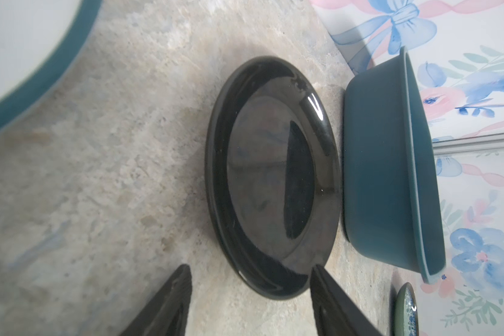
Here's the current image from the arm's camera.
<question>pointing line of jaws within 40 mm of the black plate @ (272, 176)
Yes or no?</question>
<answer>Yes</answer>
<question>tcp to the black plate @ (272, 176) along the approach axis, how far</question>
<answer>60 mm</answer>
